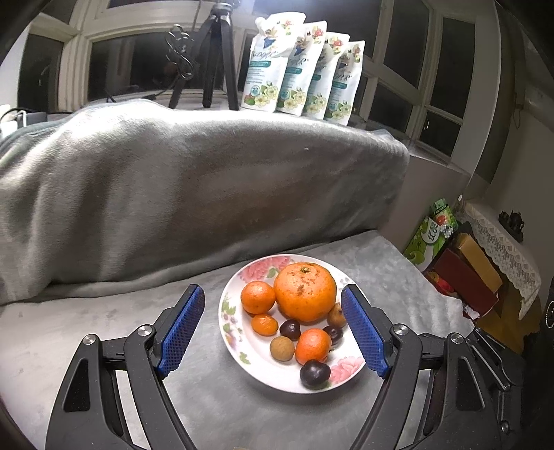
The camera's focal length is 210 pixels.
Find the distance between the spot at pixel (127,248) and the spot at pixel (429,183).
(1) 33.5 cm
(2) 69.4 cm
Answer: (2) 69.4 cm
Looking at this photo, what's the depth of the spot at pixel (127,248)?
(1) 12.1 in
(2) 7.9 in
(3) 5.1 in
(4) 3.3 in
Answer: (2) 7.9 in
